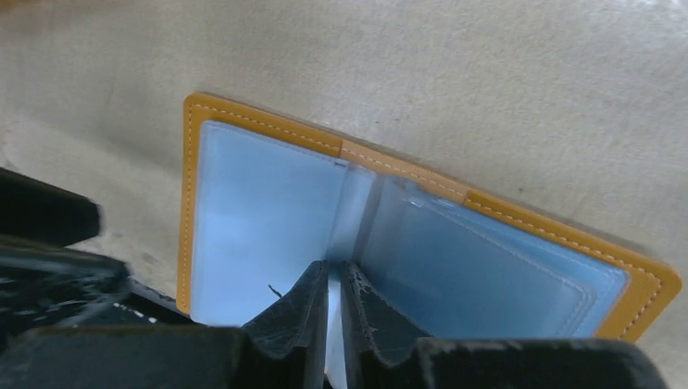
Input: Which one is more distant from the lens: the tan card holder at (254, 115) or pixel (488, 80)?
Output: the tan card holder at (254, 115)
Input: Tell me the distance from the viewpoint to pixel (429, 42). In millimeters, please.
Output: 113 mm
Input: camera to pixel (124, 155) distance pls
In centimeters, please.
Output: 16.9 cm
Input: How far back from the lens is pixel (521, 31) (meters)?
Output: 0.104 m
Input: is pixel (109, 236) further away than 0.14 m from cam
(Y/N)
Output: Y
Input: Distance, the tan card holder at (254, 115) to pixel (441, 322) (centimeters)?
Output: 9.6 cm
